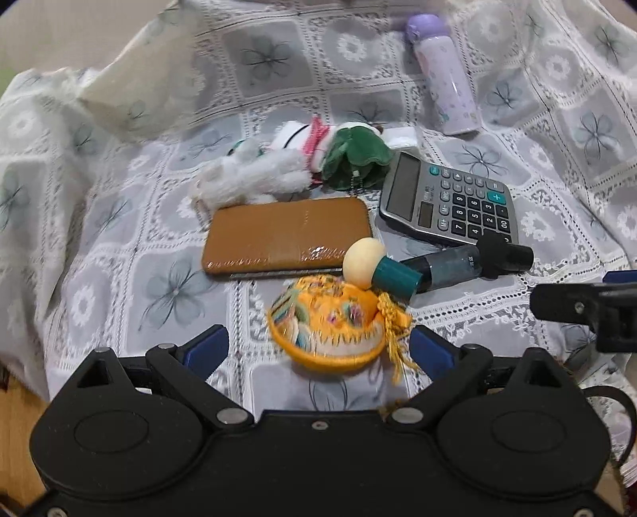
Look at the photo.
the spot at pixel [164, 56] z distance from camera - 12 in
the calculator camera distance - 11 in
the spot at pixel [83, 349] depth estimate - 8 in
pouch in frame - YES
depth at the wallet at pixel [286, 234] - 10 in
